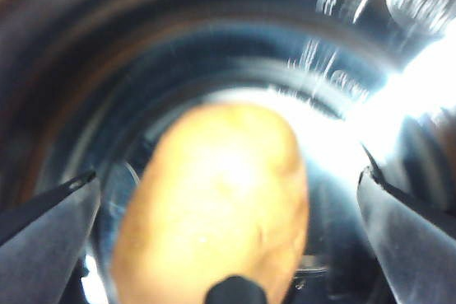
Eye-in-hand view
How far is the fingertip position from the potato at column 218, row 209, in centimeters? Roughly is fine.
Around 3 centimeters
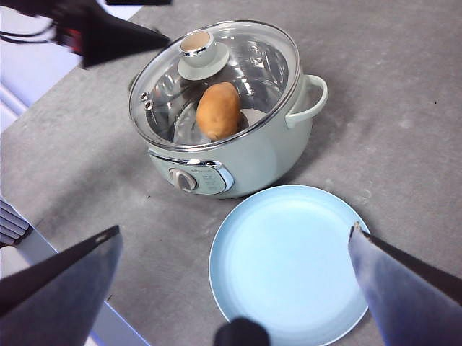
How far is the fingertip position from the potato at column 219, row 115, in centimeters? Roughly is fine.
Around 34 centimeters
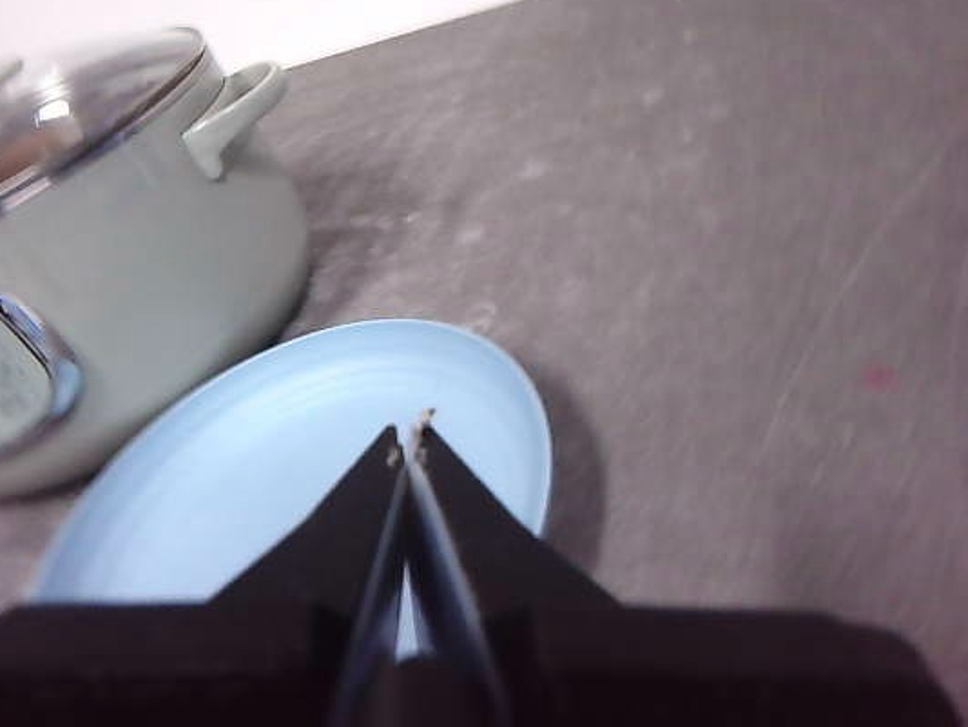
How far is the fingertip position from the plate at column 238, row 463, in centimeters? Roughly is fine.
Around 23 centimeters
